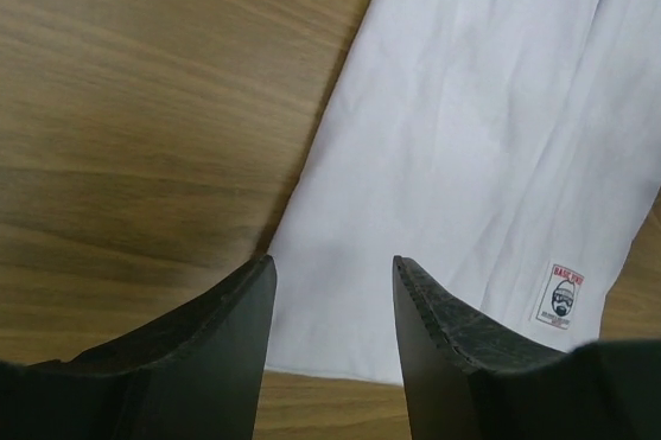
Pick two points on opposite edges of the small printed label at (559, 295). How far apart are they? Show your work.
True size ≈ 3.5 cm
Opposite edges: (551, 324), (568, 270)
Size in the image = √((568 − 551)² + (324 − 270)²) = 57 px
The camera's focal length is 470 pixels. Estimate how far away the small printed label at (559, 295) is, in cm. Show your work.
Distance from the camera = focal length × true size ÷ size in the image = 470 × 3.5 ÷ 57 = 28.9 cm
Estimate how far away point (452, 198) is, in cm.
23.2
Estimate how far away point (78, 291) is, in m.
0.159
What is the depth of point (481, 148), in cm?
23.3
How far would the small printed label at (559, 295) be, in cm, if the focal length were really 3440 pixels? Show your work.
Distance from the camera = focal length × true size ÷ size in the image = 3440 × 3.5 ÷ 57 = 211.2 cm
